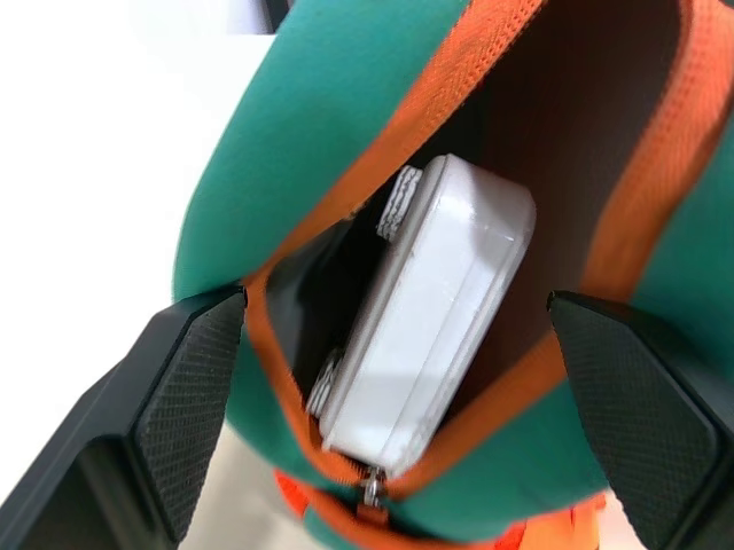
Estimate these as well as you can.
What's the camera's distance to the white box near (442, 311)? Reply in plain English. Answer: Roughly 99 mm from the viewpoint.
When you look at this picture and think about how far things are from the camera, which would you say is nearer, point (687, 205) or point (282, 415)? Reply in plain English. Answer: Going with point (687, 205).
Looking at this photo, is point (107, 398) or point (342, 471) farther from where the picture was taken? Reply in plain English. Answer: Point (342, 471) is the more distant one.
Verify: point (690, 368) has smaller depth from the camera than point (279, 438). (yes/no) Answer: Yes
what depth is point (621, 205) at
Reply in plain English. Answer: Around 83 mm.
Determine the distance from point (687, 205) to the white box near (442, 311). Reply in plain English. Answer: ~48 mm
